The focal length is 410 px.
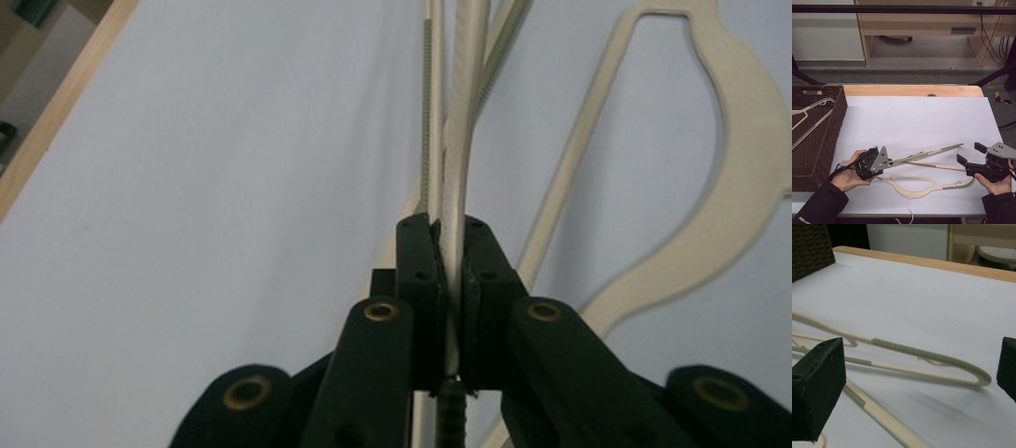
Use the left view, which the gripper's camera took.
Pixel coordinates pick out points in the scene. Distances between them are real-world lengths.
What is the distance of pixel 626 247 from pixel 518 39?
112 millimetres

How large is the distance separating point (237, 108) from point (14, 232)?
207 millimetres

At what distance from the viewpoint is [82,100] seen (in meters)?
0.329

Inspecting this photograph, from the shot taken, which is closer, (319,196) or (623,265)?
(623,265)

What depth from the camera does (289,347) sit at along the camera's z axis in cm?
18.5

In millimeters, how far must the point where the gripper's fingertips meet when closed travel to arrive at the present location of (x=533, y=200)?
73

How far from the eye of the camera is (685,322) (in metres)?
0.134

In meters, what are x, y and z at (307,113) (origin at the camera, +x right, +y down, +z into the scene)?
(-0.051, -0.064, 0.232)

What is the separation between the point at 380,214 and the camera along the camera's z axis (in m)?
0.191

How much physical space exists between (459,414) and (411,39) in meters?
0.197

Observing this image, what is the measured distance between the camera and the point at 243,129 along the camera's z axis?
246 millimetres

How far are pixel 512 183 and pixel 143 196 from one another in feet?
0.754

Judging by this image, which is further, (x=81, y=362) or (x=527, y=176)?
(x=81, y=362)

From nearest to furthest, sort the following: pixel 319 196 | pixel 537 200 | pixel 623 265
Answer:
pixel 623 265 → pixel 537 200 → pixel 319 196

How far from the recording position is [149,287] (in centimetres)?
23.0

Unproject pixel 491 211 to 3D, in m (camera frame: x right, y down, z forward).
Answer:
(0.040, -0.005, 0.172)

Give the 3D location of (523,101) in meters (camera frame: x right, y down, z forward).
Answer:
(0.058, -0.056, 0.184)

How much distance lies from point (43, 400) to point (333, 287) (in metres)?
0.191

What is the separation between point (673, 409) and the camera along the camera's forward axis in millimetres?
56

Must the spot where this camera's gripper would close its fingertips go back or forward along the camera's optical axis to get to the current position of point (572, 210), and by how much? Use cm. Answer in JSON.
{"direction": "forward", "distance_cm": 4.7}

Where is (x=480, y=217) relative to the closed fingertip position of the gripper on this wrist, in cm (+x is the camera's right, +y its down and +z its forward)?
(2.6, -1.0, 5.9)

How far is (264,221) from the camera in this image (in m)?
0.216

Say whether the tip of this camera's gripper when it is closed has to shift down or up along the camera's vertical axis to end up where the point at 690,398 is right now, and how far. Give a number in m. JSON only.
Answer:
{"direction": "down", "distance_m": 0.017}

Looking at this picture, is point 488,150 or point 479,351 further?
point 488,150

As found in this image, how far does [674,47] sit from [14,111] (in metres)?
2.364

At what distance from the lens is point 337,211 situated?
201mm

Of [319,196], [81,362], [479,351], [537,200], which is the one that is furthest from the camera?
[81,362]
